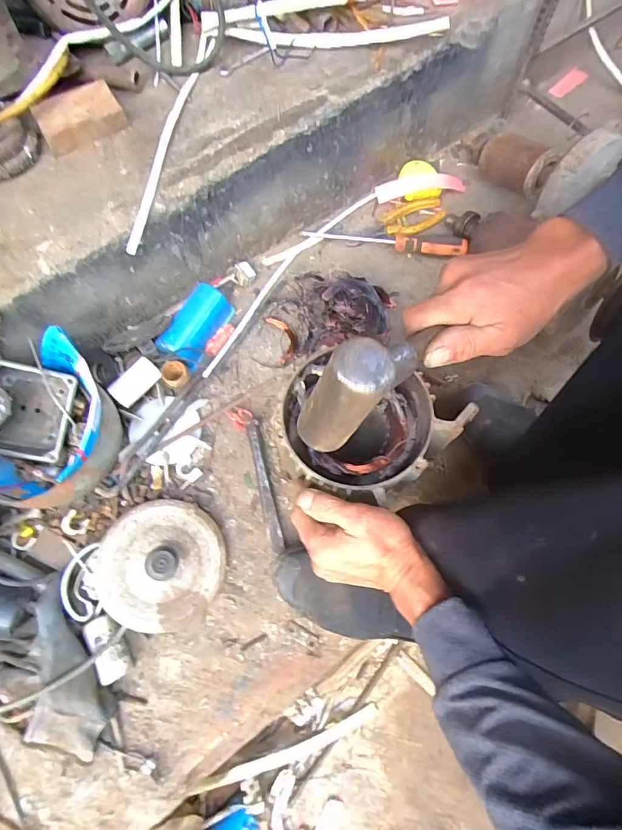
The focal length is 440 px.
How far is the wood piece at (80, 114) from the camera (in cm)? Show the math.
Edges: (41, 133), (117, 100)
Actual size across the view ≈ 10.2 cm
Size in pixels = √((117 - 41)² + (133 - 100)²) = 83 px
Depth = focal length × actual size / size in pixels = 440 × 10.2 / 83 = 54.1 cm
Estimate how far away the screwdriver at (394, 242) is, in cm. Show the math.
Edges: (303, 236), (468, 248)
Actual size across the view ≈ 25.6 cm
Size in pixels = √((468 - 303)² + (248 - 236)²) = 165 px
Depth = focal length × actual size / size in pixels = 440 × 25.6 / 165 = 68.3 cm
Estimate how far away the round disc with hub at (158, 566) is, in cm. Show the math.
Edges: (90, 566), (226, 566)
Actual size across the view ≈ 16.0 cm
Size in pixels = 226 - 90 = 136 px
Depth = focal length × actual size / size in pixels = 440 × 16.0 / 136 = 51.8 cm
